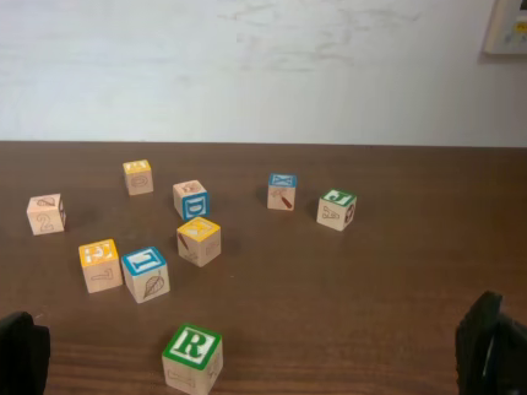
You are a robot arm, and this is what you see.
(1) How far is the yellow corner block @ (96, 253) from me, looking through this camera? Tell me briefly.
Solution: The camera sees the yellow corner block @ (96, 253) at a depth of 34.2 centimeters.
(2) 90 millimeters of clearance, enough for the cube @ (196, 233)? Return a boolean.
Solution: True
